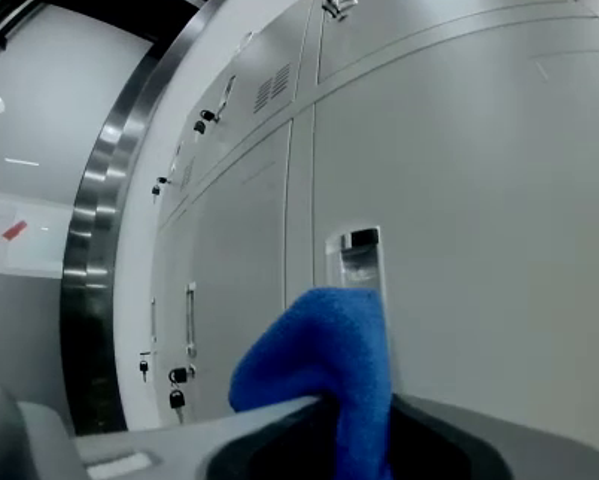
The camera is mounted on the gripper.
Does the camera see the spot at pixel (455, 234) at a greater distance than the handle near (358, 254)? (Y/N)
N
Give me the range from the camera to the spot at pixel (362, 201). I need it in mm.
145 mm
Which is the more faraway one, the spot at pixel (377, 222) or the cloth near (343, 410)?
the spot at pixel (377, 222)
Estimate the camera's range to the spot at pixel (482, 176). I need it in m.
0.093 m
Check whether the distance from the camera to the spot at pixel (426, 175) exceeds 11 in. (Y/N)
N
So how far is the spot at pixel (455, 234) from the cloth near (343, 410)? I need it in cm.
10.1 cm
